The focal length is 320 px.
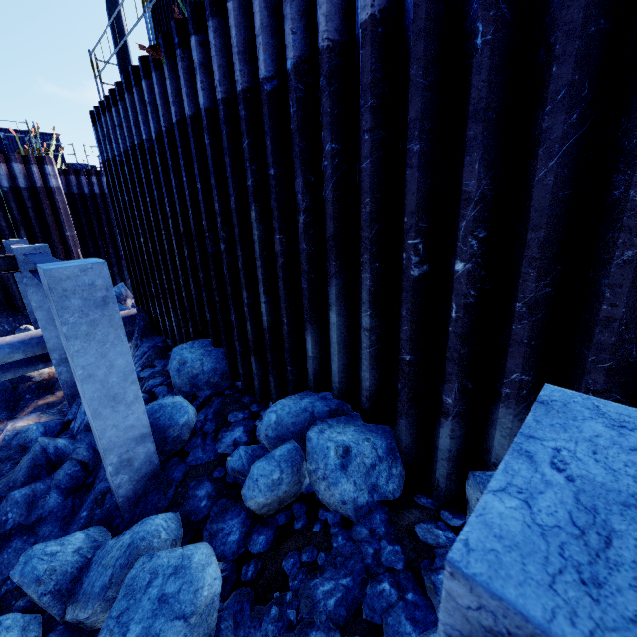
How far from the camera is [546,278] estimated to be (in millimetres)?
2350

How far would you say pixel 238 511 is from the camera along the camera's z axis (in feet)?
13.2

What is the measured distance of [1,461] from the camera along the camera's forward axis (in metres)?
6.53

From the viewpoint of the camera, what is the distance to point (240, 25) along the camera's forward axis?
3.84m

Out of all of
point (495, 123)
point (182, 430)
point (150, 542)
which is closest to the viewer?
point (495, 123)

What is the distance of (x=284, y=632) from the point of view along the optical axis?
8.95 ft

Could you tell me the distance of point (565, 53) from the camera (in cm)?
194

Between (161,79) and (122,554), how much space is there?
7040 millimetres

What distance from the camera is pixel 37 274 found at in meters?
6.42

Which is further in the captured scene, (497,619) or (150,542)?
(150,542)

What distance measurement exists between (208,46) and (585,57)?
4.64 meters

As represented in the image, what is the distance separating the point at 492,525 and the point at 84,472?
752cm

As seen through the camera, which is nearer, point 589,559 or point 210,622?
point 589,559

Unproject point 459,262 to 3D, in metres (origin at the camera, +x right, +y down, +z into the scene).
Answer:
(1.20, -0.48, 2.71)

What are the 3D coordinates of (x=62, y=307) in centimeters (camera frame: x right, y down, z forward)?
(-289, -13, 359)

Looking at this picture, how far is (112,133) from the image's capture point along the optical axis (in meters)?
7.62

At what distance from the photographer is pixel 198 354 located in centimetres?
655

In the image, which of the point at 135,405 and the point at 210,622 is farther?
the point at 135,405

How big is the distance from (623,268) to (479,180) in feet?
3.64

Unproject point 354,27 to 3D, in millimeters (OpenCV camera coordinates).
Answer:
(337, -2701, 2955)

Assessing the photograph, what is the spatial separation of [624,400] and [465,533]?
2.69 metres

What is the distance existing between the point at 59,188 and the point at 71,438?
1320cm

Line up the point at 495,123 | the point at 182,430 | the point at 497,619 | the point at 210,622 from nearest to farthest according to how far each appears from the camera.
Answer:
the point at 497,619
the point at 495,123
the point at 210,622
the point at 182,430
